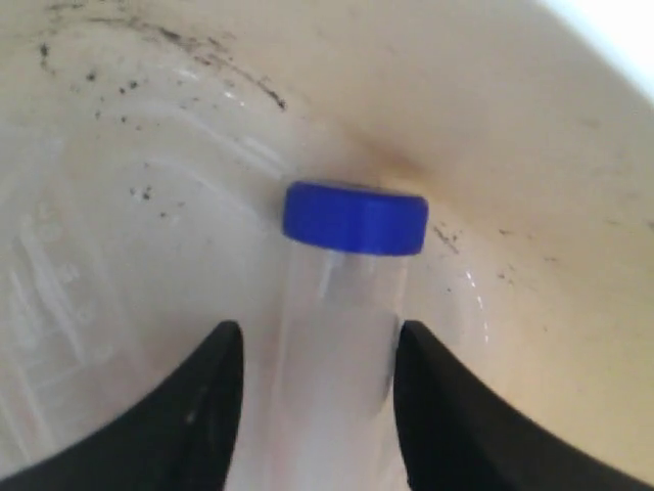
For a student exercise: find the displacement, in the gripper frame, from the fingertips to the blue cap. Give it in m.
Right by 0.007 meters, then up by 0.036 meters, then back by 0.001 meters.
